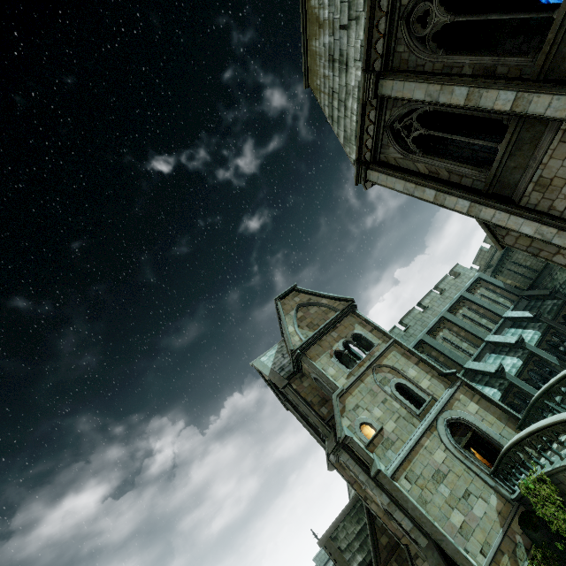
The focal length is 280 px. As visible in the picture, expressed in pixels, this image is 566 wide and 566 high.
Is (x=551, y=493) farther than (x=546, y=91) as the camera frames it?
Yes

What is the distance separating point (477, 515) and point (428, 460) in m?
2.65

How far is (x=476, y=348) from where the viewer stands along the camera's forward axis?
71.1ft

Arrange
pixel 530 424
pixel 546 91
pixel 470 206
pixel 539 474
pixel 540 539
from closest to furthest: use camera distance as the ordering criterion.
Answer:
pixel 546 91, pixel 470 206, pixel 539 474, pixel 540 539, pixel 530 424

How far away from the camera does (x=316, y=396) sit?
66.7 feet

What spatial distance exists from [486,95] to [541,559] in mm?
17658

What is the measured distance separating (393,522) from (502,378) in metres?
11.4

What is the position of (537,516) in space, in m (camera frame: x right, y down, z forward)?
(11.11, 10.18, 12.37)

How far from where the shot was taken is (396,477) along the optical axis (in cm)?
1445

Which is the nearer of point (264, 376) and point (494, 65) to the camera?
point (494, 65)

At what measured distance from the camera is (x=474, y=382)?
64.3 feet

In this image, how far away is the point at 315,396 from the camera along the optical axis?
20.3 metres

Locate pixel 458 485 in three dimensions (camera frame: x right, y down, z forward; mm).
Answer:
(8670, 9980, 13977)

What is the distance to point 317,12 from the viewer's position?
13086mm

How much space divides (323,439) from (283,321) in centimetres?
925

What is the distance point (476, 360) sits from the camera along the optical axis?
21.0 meters

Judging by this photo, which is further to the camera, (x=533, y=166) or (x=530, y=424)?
(x=530, y=424)

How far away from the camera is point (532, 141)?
8.59 metres

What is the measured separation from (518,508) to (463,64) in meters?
18.6

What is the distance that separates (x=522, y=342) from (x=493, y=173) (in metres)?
16.1

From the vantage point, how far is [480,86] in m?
8.35

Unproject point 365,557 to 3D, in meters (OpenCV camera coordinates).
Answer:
(5.92, 19.66, 20.27)

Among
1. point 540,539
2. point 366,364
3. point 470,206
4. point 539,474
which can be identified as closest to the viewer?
point 470,206
